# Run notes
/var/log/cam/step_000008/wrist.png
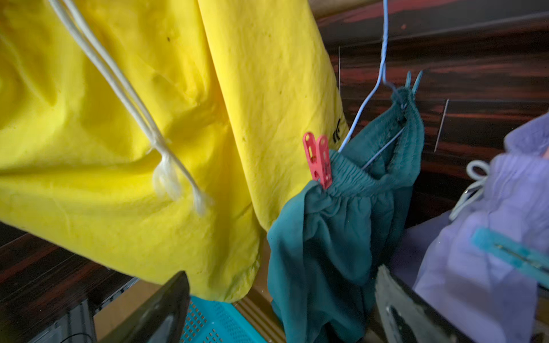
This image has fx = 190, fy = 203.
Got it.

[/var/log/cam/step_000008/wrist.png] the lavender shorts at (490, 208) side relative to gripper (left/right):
Right.
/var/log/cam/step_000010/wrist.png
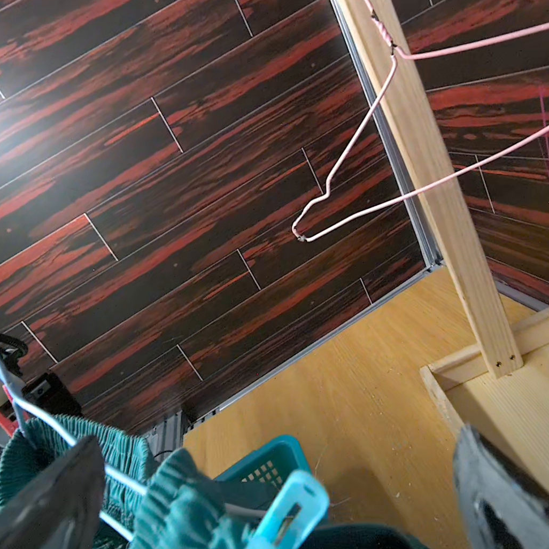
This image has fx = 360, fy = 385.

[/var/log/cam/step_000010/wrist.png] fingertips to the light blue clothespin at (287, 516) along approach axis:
6mm.
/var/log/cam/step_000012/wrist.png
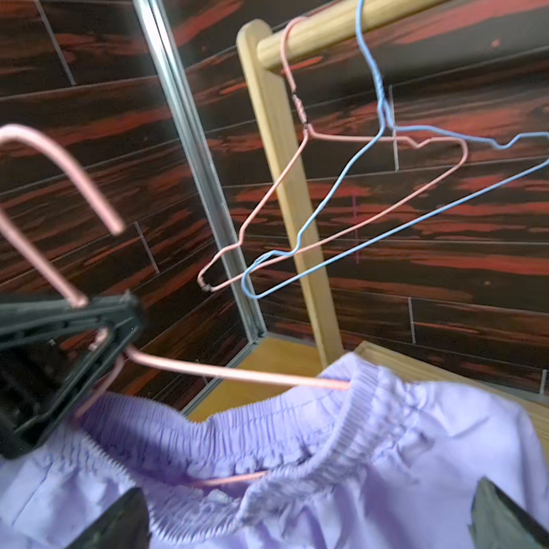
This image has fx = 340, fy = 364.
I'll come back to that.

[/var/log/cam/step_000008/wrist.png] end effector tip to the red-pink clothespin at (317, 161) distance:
110mm.
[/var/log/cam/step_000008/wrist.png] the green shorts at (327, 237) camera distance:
218mm.
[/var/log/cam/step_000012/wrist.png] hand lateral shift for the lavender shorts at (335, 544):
Right 17mm.
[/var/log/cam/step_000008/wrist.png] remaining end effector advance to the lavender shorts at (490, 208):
47mm.
